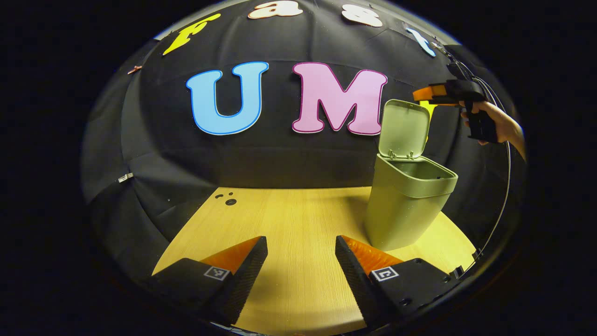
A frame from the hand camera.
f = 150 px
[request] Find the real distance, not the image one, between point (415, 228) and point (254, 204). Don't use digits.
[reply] Sixty-one centimetres
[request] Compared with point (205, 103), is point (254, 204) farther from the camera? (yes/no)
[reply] Yes
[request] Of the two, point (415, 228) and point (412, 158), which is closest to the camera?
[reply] Point (415, 228)
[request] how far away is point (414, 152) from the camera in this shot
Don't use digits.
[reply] Forty centimetres
